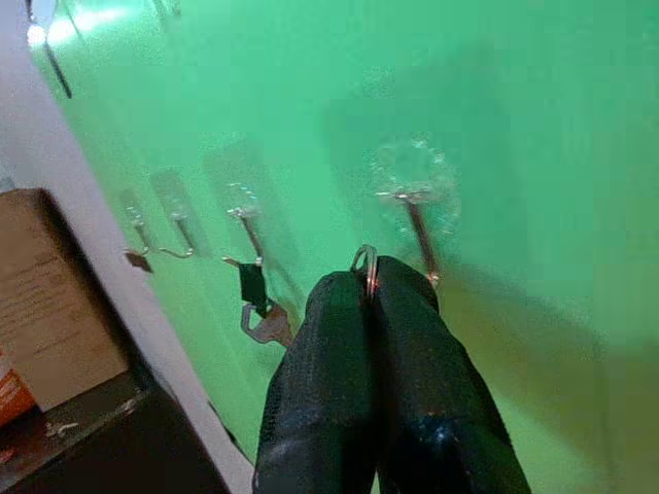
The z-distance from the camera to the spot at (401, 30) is 3 inches.
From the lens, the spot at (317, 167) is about 5 inches away.
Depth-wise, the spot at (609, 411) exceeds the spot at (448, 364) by 1 inch.
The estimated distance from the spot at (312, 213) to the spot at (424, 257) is 2 inches.
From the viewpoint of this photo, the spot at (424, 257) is 4 inches away.
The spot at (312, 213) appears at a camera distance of 6 inches.
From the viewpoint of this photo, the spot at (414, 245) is 4 inches away.
